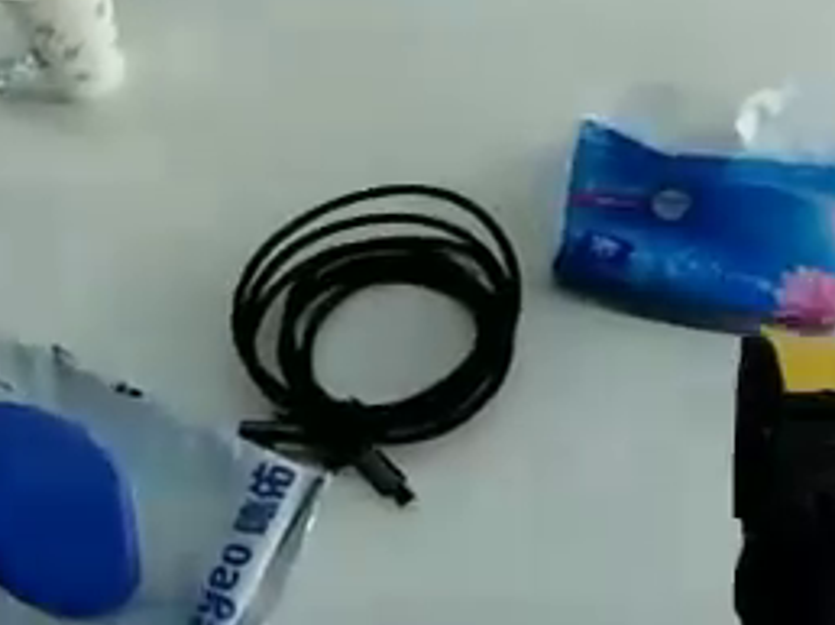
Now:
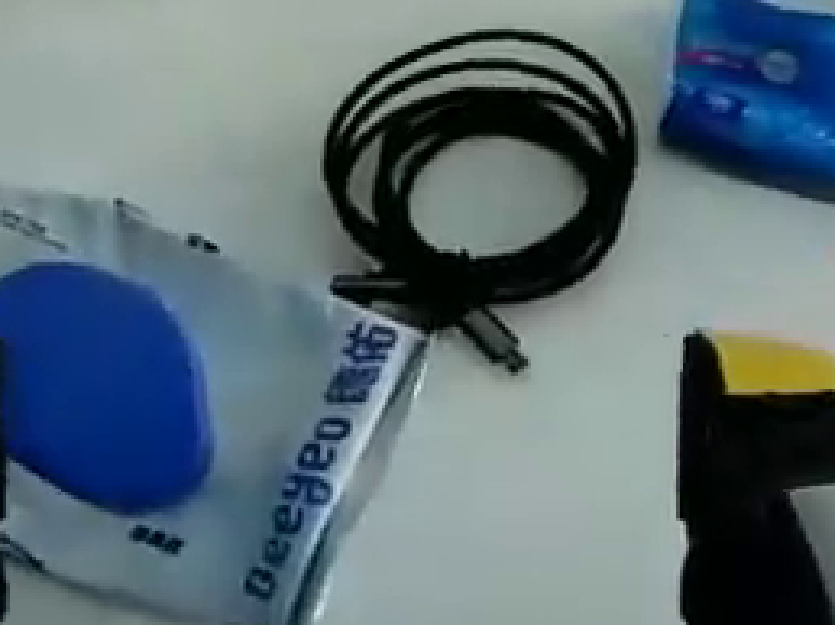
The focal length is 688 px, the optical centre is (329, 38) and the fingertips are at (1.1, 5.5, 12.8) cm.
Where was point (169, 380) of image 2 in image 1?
[101, 505]
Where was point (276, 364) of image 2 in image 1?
[192, 496]
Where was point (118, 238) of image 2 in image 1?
[55, 381]
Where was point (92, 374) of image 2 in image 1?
[35, 499]
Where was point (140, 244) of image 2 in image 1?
[74, 388]
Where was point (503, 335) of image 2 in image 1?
[392, 472]
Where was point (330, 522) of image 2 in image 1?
out of view
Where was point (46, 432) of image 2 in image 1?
out of view
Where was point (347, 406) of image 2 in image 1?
[250, 536]
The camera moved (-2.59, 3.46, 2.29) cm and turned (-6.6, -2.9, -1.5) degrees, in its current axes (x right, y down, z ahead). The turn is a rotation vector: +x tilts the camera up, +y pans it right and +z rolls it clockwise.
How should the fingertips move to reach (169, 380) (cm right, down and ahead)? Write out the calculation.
In image 1: (101, 505)
Lens distortion: too large to triangulate
Depth by eye ≈ 19.3 cm
Right of the camera ≈ -5.0 cm
Down from the camera ≈ 10.8 cm
From the fingertips = (right, down, depth) - fingertips = (-5.0, 10.8, 19.3) - (1.1, 5.5, 12.8) = (-6.1, 5.3, 6.5) cm
If I closed now, would that point be between the fingertips? no
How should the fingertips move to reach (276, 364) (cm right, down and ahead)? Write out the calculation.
In image 1: (192, 496)
Lens distortion: too large to triangulate
Depth by eye ≈ 19.5 cm
Right of the camera ≈ -1.6 cm
Down from the camera ≈ 10.1 cm
From the fingertips = (right, down, depth) - fingertips = (-1.6, 10.1, 19.5) - (1.1, 5.5, 12.8) = (-2.7, 4.6, 6.7) cm
If I closed now, would that point be between the fingertips? no
